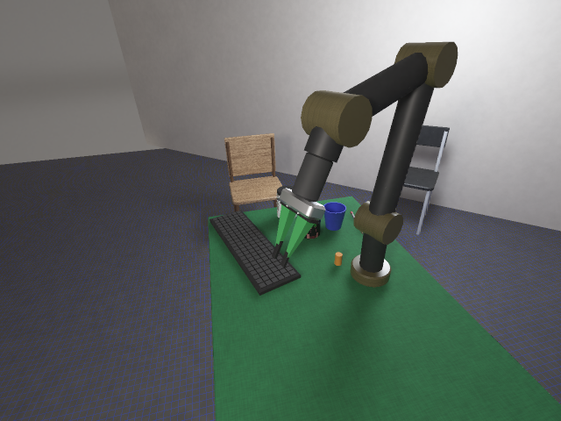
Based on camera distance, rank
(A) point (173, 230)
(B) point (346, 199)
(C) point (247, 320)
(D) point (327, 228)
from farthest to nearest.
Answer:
1. (A) point (173, 230)
2. (B) point (346, 199)
3. (D) point (327, 228)
4. (C) point (247, 320)

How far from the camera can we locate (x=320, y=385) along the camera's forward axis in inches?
22.17

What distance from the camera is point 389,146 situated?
0.650 m

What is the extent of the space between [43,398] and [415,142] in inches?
79.78

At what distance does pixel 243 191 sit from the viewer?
7.805 feet

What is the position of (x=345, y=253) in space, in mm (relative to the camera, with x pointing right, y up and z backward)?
(206, -137, -908)

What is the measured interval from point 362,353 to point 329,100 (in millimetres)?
517

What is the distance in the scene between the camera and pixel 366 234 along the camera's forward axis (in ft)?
2.429

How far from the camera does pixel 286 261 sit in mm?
540

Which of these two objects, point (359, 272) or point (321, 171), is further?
point (359, 272)

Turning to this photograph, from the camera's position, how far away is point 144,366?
62.34 inches

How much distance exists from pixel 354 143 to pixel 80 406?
1803mm

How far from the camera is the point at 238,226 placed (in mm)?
1032

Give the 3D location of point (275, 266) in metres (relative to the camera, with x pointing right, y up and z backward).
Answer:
(-0.014, -0.164, -0.846)

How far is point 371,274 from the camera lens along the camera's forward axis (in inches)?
30.45

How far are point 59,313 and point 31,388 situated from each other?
51.6cm
